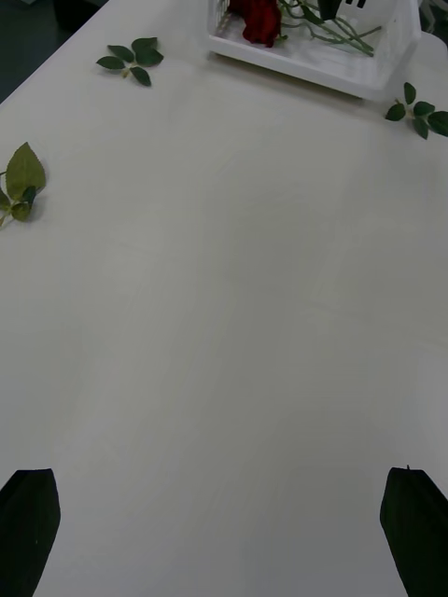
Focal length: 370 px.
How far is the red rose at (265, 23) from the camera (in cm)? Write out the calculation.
True span: about 6.4 cm
Opposite edges: (245, 23), (280, 23)
Span in pixels = 280 - 245 = 35 px
Distance = focal length * true span / span in pixels = 370 * 6.4 / 35 = 67.7 cm
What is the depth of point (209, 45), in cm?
63.4
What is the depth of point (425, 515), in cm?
8.4
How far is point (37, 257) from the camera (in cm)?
39.5
